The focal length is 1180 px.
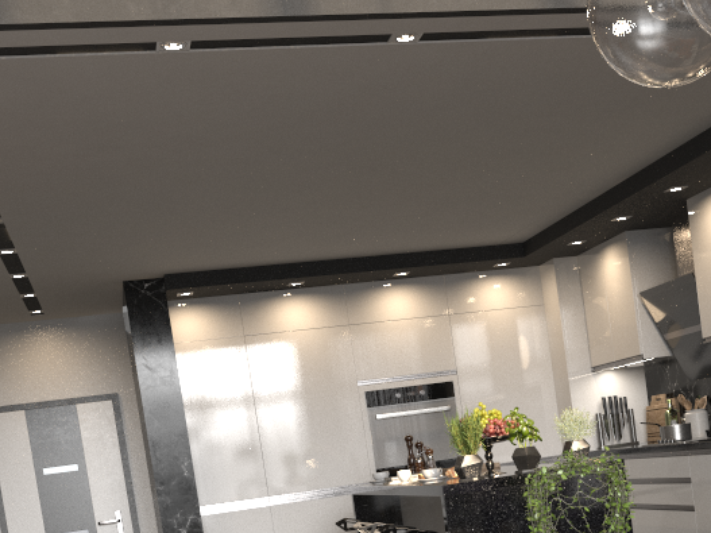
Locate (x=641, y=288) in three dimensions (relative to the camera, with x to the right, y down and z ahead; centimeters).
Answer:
(186, 12, 776)

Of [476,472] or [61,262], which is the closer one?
[476,472]

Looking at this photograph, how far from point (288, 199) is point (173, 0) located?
2.49m

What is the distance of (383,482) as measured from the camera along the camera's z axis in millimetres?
6929

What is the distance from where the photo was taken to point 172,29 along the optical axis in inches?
150

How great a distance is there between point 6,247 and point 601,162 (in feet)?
10.2

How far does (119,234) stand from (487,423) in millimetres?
2203

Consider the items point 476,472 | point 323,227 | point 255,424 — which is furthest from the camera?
point 255,424

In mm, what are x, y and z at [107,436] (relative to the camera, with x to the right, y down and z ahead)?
(-1875, 1277, 9096)

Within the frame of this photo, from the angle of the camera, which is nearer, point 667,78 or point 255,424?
point 667,78

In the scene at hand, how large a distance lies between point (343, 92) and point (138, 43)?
91 centimetres

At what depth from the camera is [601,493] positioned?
5.38m

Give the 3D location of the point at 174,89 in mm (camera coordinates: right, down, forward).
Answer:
(-603, -575, 4351)

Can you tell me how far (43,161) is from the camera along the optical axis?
5.03 metres

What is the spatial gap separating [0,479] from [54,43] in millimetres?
5799

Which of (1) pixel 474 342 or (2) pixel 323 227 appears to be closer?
(2) pixel 323 227

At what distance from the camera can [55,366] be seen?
30.0 feet

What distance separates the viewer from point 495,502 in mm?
5274

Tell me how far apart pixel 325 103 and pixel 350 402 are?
404cm

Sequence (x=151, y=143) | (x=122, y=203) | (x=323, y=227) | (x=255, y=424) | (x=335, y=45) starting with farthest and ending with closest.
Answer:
(x=255, y=424), (x=323, y=227), (x=122, y=203), (x=151, y=143), (x=335, y=45)

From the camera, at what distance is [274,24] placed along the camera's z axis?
386 cm

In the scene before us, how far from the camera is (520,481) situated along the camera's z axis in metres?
5.31

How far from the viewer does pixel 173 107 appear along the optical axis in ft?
14.9
